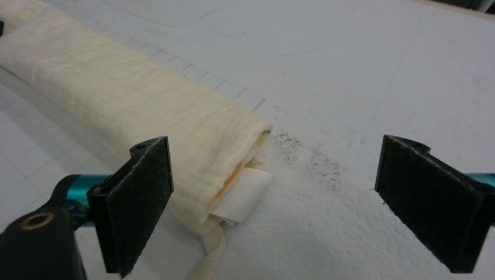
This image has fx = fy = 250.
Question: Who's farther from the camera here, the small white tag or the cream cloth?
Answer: the cream cloth

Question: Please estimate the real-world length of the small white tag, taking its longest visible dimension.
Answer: about 3 cm

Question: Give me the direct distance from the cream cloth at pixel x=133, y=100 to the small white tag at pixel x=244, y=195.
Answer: about 9 cm

